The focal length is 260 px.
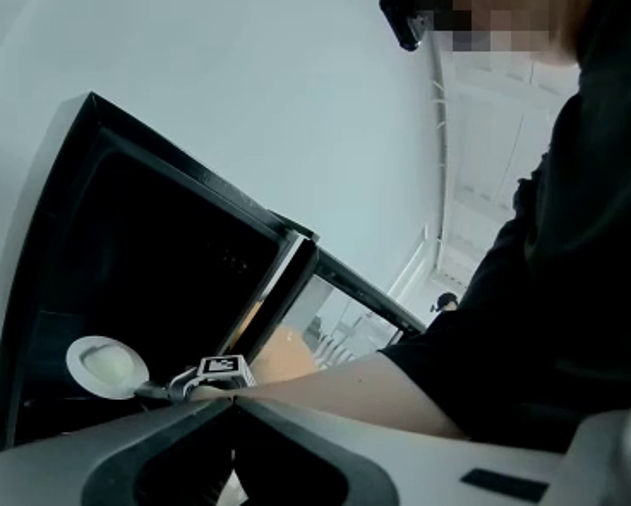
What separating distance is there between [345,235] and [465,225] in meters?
2.805

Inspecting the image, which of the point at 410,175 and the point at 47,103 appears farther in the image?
the point at 410,175

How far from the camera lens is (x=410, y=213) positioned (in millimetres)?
2711

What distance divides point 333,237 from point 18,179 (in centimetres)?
159.8

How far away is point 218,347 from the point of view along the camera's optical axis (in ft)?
1.481

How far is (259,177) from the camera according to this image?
100.9 cm

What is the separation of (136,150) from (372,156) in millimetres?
1631

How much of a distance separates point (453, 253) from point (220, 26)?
470.8 centimetres

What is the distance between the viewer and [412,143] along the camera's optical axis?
2.034m

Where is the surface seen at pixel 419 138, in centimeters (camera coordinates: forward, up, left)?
(208.7, 91.2, -87.1)

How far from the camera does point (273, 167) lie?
1.048 meters

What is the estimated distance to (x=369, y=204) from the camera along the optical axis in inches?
74.70

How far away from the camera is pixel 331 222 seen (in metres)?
1.604

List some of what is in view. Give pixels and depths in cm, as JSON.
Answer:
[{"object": "fridge", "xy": [138, 275], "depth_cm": 46.8}, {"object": "plate", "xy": [105, 366], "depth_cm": 31.2}]

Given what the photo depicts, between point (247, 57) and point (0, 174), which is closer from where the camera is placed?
point (0, 174)

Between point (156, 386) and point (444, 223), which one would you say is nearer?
point (156, 386)

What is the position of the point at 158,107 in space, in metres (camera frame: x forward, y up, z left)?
(0.573, 0.419, 0.402)

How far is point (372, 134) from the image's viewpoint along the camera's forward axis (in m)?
1.537
